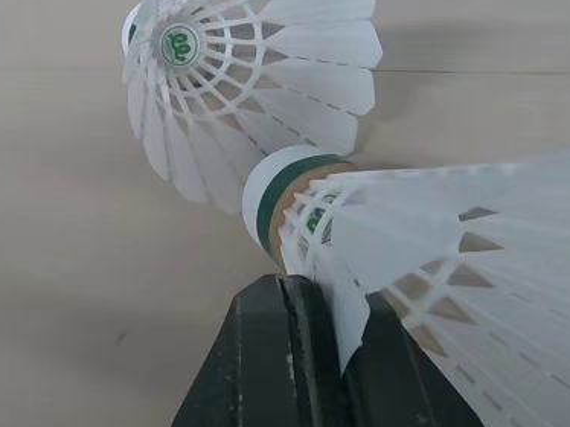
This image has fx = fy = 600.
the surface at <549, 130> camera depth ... 14 centimetres
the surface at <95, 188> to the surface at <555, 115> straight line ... 12 centimetres
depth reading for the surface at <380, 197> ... 10 centimetres
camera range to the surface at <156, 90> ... 16 centimetres
